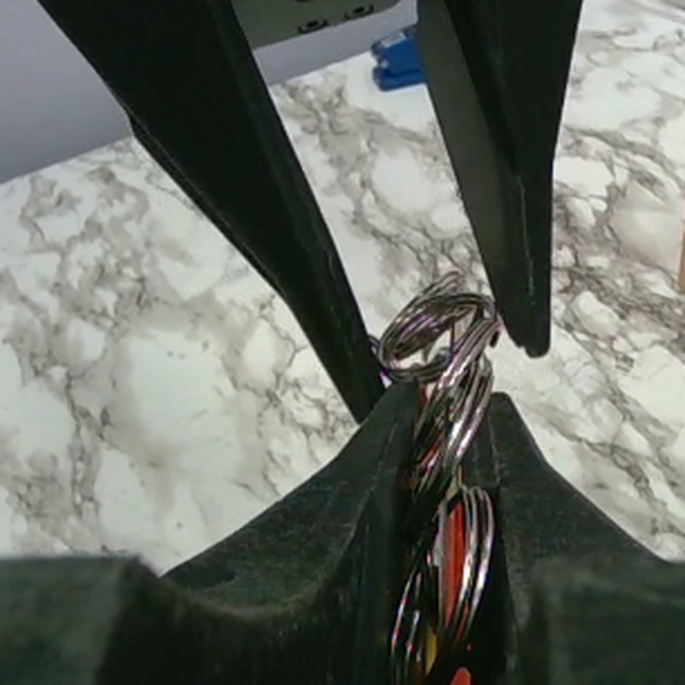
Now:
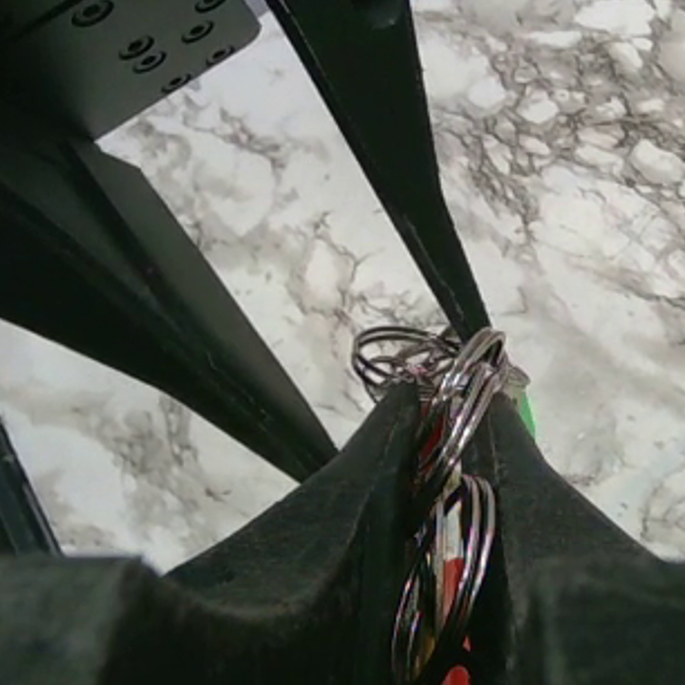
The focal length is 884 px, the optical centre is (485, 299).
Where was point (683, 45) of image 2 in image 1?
[634, 214]
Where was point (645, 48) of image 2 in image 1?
[600, 208]
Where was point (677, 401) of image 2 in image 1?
hidden
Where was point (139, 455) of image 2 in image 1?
[37, 498]
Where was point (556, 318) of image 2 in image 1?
hidden
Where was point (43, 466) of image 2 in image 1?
out of view
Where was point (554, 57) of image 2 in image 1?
hidden
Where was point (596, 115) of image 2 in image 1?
hidden
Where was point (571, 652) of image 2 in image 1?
on the gripper
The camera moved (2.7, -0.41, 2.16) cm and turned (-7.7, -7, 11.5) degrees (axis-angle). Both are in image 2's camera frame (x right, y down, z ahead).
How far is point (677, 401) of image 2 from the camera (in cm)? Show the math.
Match in image 1: hidden, so can't triangulate
Depth ≈ 39.2 cm
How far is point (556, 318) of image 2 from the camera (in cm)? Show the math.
Match in image 1: hidden, so can't triangulate
Depth ≈ 43.8 cm
